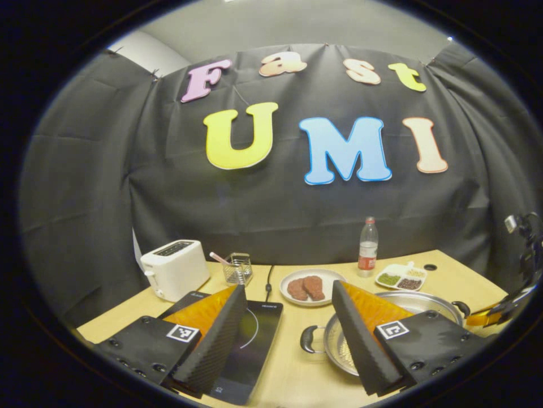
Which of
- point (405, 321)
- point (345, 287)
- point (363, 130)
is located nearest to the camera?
point (405, 321)

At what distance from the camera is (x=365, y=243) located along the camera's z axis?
539mm

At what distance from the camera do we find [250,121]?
74.3 cm

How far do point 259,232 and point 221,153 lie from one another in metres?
0.426

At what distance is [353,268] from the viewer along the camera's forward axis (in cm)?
62.4

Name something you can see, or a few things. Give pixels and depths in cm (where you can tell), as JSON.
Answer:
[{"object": "white toaster", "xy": [173, 275], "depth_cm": 44.9}, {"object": "pot", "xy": [431, 300]}, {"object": "small glass holder", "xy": [237, 268]}, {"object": "cooktop", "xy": [253, 339], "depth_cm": 26.1}, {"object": "water bottle", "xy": [367, 246]}]

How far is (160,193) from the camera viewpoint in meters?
0.805

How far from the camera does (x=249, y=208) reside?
2.491 feet

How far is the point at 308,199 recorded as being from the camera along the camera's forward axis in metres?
0.724

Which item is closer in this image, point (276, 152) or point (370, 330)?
point (370, 330)

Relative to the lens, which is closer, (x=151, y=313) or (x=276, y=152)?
(x=151, y=313)

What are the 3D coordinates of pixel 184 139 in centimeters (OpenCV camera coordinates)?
(-43.8, -36.3, 77.8)

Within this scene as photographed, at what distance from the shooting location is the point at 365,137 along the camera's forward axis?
661 mm

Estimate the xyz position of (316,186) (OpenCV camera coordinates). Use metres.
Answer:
(0.182, -0.080, 0.716)

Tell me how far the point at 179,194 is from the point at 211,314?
0.822 meters

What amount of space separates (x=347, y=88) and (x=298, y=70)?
0.274 m

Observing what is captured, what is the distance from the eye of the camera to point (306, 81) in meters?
0.687

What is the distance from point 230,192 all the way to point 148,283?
32.28 inches
